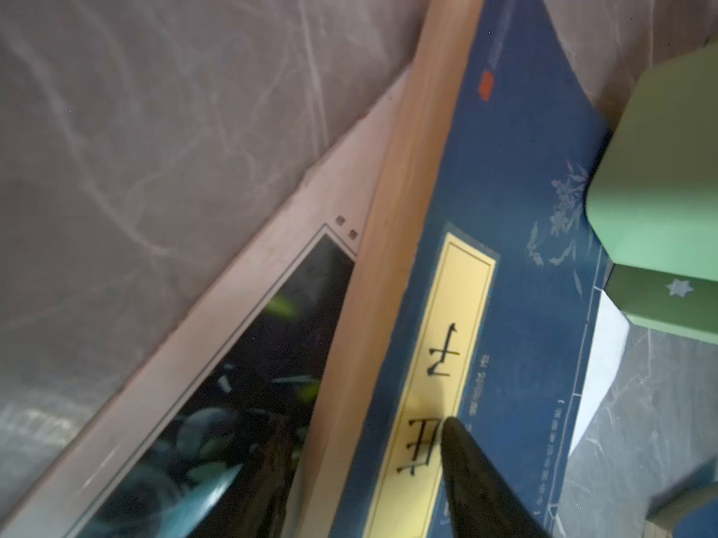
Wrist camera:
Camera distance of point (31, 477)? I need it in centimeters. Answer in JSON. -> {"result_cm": 7.9}
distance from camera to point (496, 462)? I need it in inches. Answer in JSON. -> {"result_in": 4.7}
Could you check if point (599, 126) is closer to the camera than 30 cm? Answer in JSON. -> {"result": true}
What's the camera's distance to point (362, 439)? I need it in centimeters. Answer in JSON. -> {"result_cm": 8.3}
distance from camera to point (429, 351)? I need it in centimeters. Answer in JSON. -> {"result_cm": 9.2}
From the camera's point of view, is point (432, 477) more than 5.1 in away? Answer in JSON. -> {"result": false}
